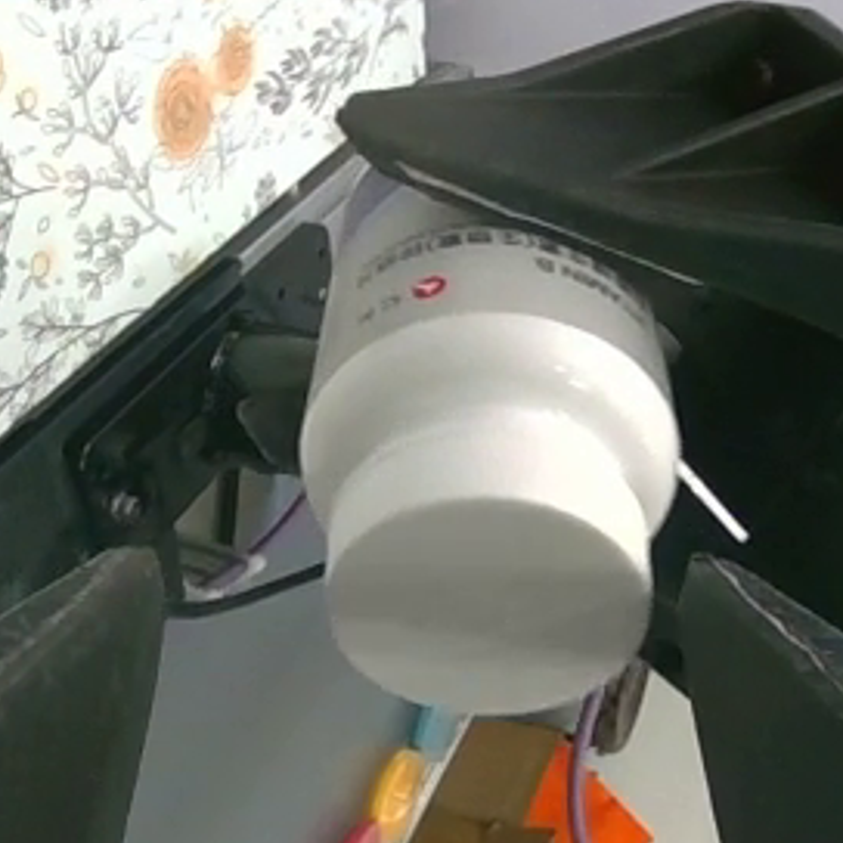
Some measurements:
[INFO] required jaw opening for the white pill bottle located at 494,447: 0.05 m
